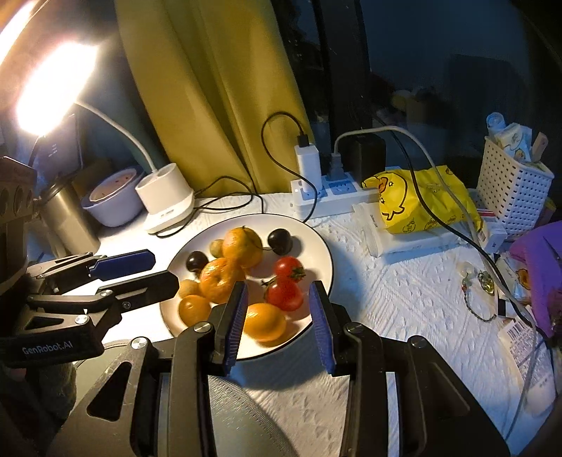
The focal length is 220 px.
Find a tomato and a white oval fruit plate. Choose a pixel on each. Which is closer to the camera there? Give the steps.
Tomato: pixel (287, 267), depth ~ 19.3 cm
White oval fruit plate: pixel (311, 249), depth ~ 22.0 cm
Comparison: 19.3 < 22.0
Closer: tomato
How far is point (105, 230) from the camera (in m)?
0.36
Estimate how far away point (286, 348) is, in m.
0.16
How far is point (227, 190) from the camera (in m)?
0.39
